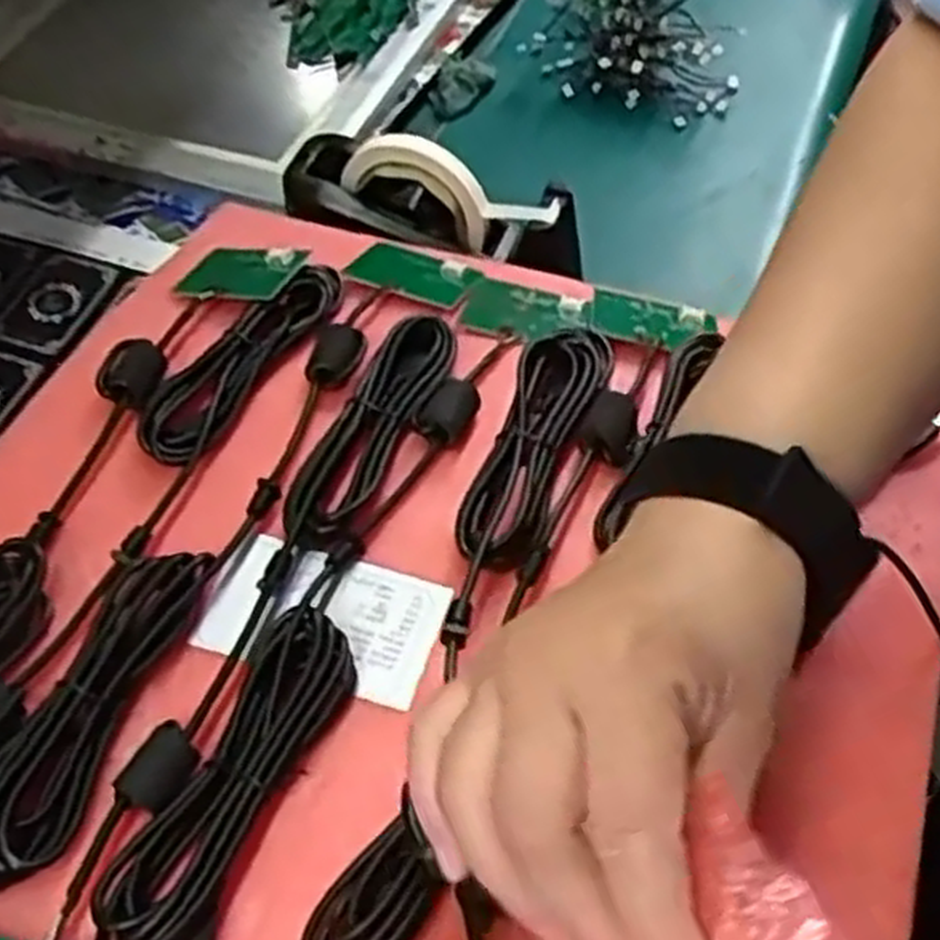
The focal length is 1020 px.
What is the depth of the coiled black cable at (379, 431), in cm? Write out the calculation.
Endpoints: (441, 318), (290, 545)
Actual span ≈ 13.0 cm
Span in pixels = √((441 − 290)² + (545 − 318)²) = 273 px
Depth = focal length × actual span / span in pixels = 1020 × 13.0 / 273 = 48.6 cm
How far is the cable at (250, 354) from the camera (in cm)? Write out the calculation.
Endpoints: (146, 454), (332, 269)
Actual span ≈ 13.4 cm
Span in pixels = √((332 − 146)² + (454 − 269)²) = 262 px
Depth = focal length × actual span / span in pixels = 1020 × 13.4 / 262 = 52.2 cm
